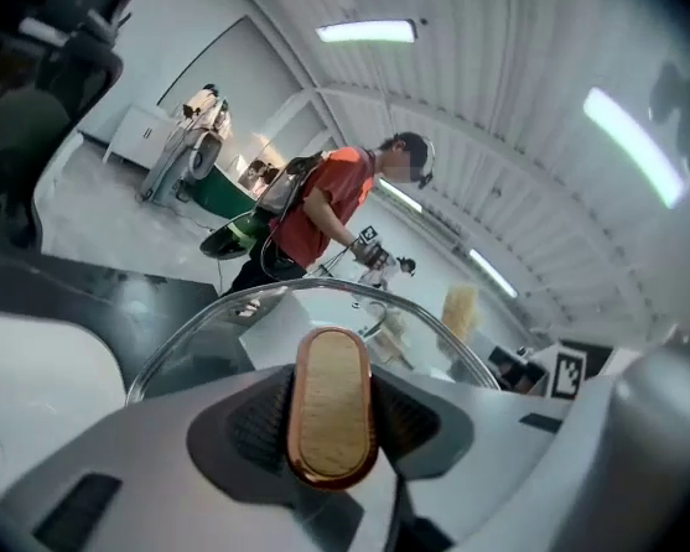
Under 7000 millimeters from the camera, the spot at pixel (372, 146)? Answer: yes
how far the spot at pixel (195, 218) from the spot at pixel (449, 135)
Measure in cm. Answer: 338.0 centimeters
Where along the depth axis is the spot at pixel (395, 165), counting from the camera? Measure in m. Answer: 0.771 meters
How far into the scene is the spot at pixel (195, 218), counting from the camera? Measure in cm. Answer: 186.5 centimeters
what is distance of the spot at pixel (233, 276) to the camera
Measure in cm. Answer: 172.1 centimeters
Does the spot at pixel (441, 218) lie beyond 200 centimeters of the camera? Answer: yes
